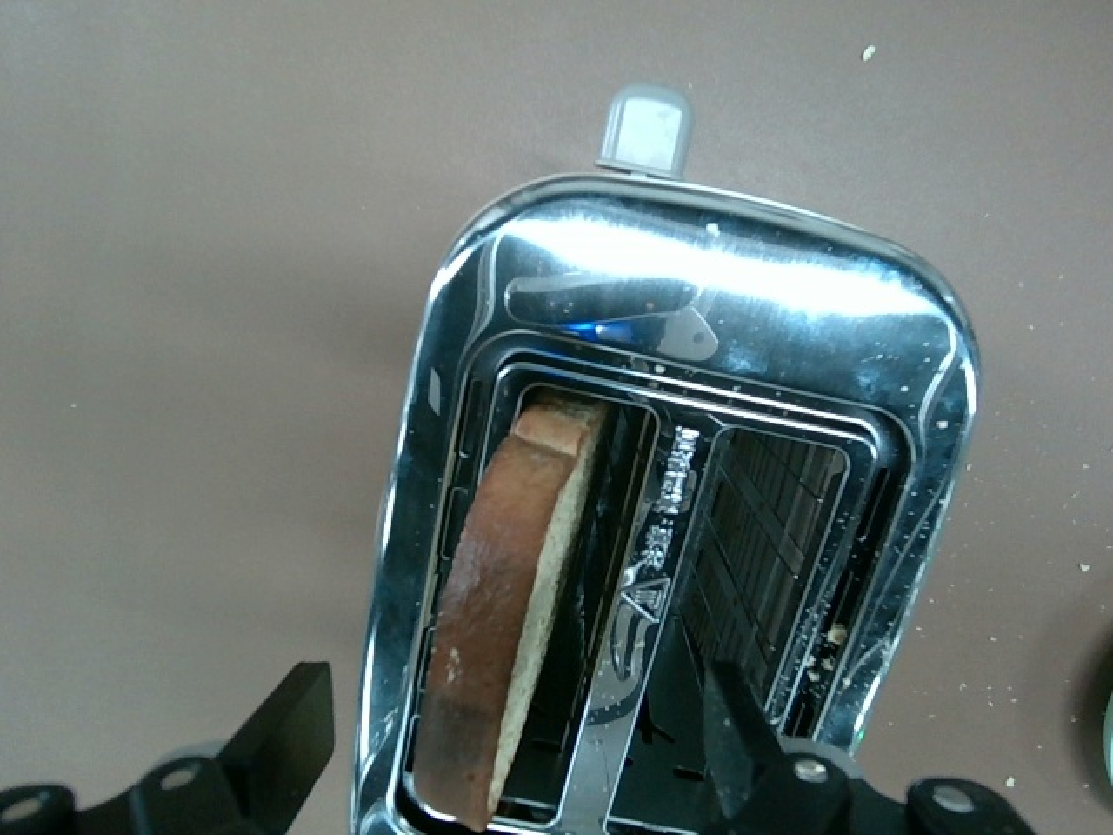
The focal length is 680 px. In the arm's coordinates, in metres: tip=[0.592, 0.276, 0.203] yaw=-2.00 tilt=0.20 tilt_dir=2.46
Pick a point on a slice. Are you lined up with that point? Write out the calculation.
Slice: at (524, 594)
Going straight down, the gripper lands at: (520, 679)
Error right in the picture ≈ 0.003 m
Error up in the picture ≈ 0.032 m
Picture right, in the arm's axes = (cos(yaw), sin(yaw)) = (cos(-2.00), sin(-2.00)) = (-0.416, -0.909)
Picture up, in the arm's axes = (-sin(yaw), cos(yaw)) = (0.909, -0.416)
Move = error right * picture right + error up * picture up = 0.003 * (-0.416, -0.909) + 0.032 * (0.909, -0.416) = (0.028, -0.016) m
New position = tip + move = (0.592, 0.276) + (0.028, -0.016) = (0.620, 0.260) m
Length of the move = sqrt(0.028^2 + (-0.016)^2) = 0.032 m
Lined up (within 0.02 m)? 0.032 >= 0.02, so no
